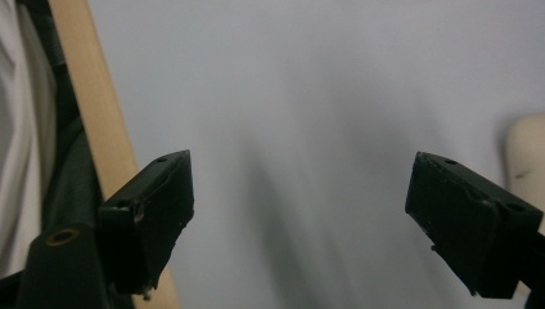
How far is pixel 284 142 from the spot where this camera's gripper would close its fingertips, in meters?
0.054

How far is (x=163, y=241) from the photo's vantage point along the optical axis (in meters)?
0.065

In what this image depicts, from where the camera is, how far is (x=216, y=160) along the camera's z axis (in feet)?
0.536

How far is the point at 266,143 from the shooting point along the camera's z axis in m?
0.165

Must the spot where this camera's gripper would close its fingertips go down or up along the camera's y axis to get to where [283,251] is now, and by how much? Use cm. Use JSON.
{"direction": "down", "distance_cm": 4.8}

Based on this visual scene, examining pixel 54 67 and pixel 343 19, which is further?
pixel 54 67

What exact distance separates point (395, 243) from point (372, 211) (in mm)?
21

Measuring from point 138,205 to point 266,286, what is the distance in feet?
0.386

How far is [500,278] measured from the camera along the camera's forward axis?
0.064 metres

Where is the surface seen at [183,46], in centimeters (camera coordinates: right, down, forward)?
(-5.6, -6.7, 17.4)

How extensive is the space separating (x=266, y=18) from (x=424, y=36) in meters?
0.100

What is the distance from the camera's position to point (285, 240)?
0.513ft

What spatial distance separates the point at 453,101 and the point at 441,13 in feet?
0.191

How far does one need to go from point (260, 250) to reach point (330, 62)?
0.391ft

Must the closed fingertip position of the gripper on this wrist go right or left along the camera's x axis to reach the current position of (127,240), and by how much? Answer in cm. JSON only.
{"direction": "left", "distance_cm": 3.7}

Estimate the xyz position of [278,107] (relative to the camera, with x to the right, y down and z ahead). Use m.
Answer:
(0.004, -0.028, 0.168)

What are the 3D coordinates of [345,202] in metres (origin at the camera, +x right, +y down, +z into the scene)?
(0.042, 0.028, 0.159)

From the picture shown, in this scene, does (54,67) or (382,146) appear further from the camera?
(54,67)

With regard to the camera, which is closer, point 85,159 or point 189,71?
point 189,71

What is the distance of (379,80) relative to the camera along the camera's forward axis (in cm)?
17.0

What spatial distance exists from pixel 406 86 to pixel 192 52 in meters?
0.134

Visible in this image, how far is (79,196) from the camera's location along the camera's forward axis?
20.2 centimetres

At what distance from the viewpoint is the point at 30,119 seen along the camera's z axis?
197mm

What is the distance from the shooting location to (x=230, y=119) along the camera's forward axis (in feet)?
0.548

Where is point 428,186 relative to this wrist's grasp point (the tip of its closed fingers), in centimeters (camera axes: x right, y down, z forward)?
(3.8, 0.3, -2.9)
